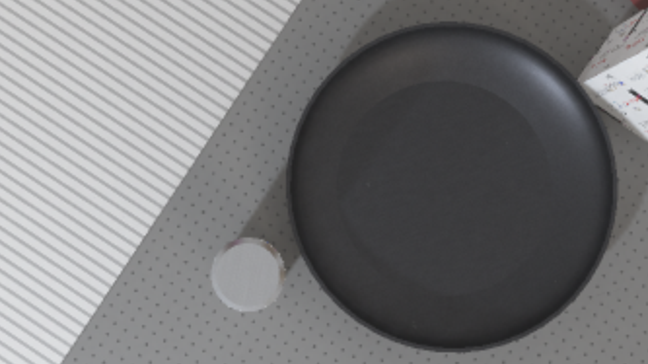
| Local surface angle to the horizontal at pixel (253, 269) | 0 degrees |
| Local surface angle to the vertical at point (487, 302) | 65 degrees |
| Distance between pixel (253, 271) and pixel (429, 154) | 22.0 cm |
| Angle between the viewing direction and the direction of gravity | 5 degrees |
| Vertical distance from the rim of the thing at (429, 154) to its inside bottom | 3.2 cm |
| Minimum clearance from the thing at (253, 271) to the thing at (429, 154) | 1.6 cm |
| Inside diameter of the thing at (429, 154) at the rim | 26.8 cm |
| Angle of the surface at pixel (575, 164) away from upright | 61 degrees |
